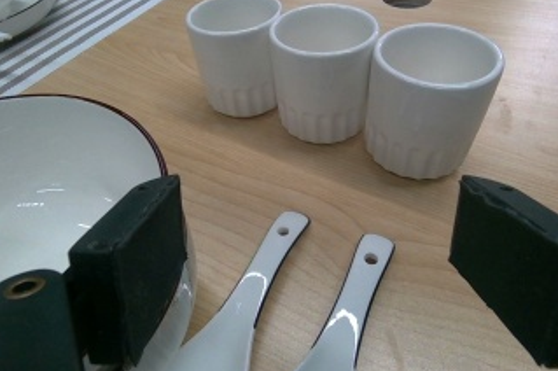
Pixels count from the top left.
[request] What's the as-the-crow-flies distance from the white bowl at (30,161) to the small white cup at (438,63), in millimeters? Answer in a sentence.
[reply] The distance from the white bowl at (30,161) to the small white cup at (438,63) is 215 mm.
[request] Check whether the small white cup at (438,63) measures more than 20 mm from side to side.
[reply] Yes.
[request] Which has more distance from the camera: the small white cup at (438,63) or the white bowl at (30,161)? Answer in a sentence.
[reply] Depth comparison of the white bowl at (30,161) and the small white cup at (438,63): the farther is the small white cup.
